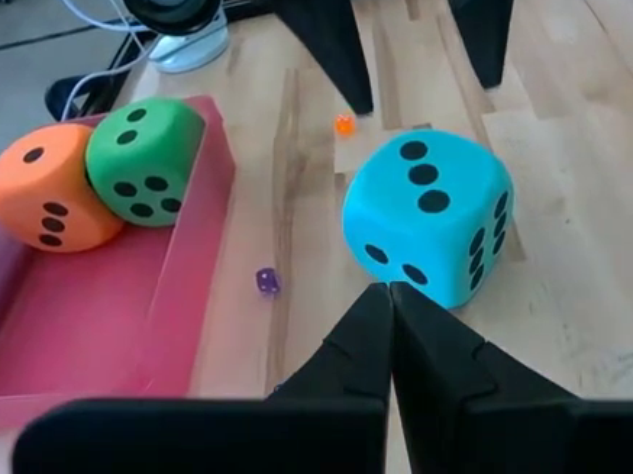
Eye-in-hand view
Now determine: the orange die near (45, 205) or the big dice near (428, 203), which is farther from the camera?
The orange die
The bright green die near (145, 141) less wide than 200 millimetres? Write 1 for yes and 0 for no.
1
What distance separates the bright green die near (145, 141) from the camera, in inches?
14 inches
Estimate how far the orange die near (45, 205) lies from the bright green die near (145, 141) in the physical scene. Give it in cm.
9 centimetres
